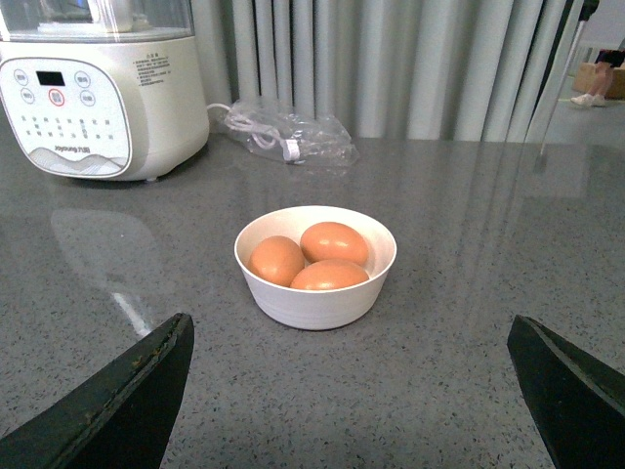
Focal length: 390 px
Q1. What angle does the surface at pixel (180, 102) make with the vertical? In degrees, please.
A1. About 2°.

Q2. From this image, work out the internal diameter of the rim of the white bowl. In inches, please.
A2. About 4.3 inches.

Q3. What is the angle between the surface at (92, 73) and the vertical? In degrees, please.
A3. About 1°.

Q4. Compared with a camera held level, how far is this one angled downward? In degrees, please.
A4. About 30°.

